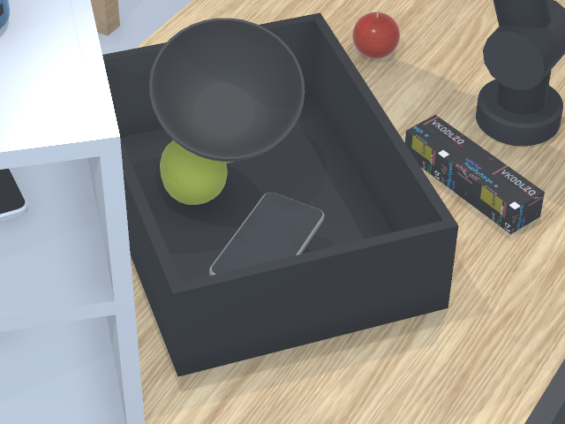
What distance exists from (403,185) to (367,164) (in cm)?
10.7

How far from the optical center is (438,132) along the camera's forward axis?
1677 millimetres

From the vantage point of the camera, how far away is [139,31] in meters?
3.050

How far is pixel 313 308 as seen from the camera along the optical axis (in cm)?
144.5

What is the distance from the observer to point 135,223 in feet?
4.887

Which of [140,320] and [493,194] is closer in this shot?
[140,320]

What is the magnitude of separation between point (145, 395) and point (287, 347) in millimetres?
156

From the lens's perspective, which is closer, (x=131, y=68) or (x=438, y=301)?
(x=438, y=301)

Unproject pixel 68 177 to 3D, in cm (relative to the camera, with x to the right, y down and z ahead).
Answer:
(-17.6, -2.9, 117.1)

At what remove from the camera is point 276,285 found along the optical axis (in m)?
1.404

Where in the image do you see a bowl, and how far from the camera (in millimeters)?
(226, 89), 1619 millimeters

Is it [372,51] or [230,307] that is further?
[372,51]

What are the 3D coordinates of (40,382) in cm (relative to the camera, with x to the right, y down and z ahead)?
(-20.6, 14.5, 121.0)

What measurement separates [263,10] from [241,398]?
2.254 feet

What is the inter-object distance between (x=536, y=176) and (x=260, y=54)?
0.359m

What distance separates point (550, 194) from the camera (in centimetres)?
165.5

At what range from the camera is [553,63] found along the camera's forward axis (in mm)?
1658

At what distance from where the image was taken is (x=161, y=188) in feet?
5.421
